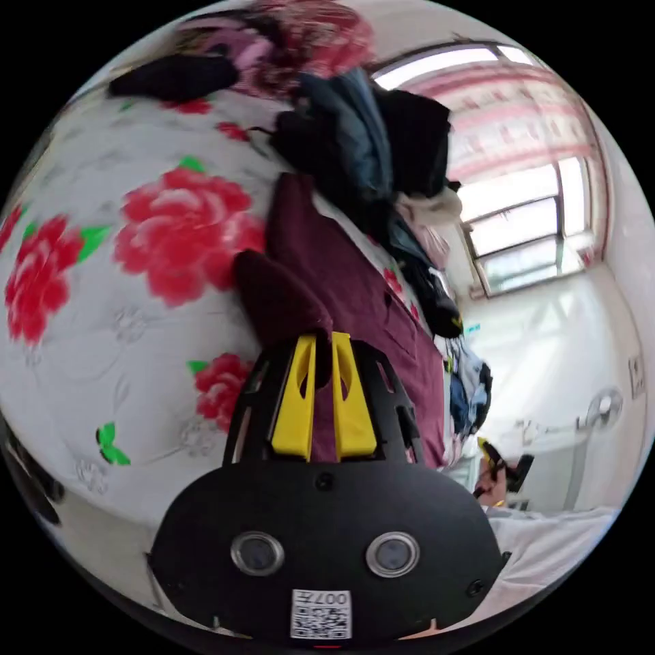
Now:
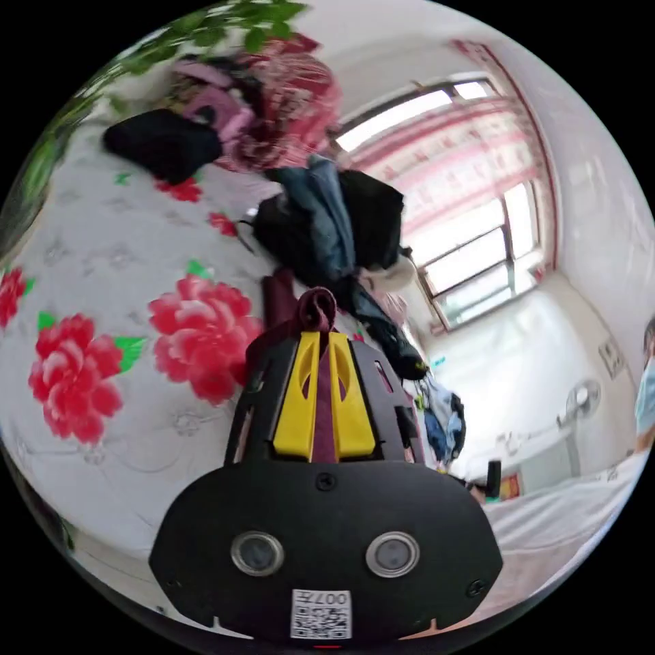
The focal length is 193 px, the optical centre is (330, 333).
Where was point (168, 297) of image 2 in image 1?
[148, 186]
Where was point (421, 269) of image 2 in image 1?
[467, 225]
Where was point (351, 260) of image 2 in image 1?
[388, 179]
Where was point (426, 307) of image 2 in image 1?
[468, 266]
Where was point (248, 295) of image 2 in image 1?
[251, 192]
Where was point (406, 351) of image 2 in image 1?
[444, 302]
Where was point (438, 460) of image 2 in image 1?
[455, 433]
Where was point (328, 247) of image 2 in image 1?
[358, 153]
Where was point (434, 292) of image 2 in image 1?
[477, 253]
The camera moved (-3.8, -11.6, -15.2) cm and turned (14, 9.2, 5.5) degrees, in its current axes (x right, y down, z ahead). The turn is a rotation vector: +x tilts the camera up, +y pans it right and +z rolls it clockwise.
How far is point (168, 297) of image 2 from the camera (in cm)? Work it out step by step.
In image 1: (148, 186)
Lens distortion: too large to triangulate
Depth ≈ 35.3 cm
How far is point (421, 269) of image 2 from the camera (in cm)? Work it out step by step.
In image 1: (467, 225)
Lens distortion: too large to triangulate
Depth ≈ 368.2 cm
